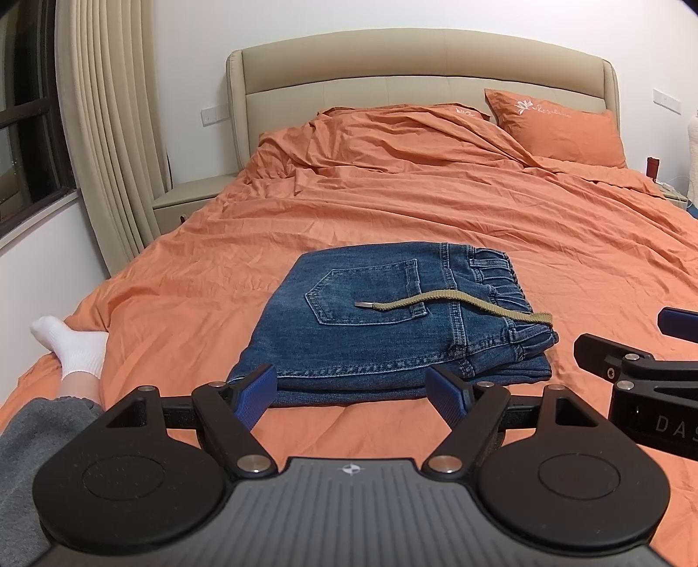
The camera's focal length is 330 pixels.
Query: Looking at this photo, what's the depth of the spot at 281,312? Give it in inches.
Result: 14.5 inches
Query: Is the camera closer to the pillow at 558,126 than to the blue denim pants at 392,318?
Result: no
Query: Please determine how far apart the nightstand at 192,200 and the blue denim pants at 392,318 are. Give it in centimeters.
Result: 130.6 centimeters
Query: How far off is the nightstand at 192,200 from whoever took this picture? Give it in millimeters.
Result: 1306 millimeters
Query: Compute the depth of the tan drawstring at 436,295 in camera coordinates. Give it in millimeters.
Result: 345 millimeters
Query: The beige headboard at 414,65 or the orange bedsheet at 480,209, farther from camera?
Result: the beige headboard
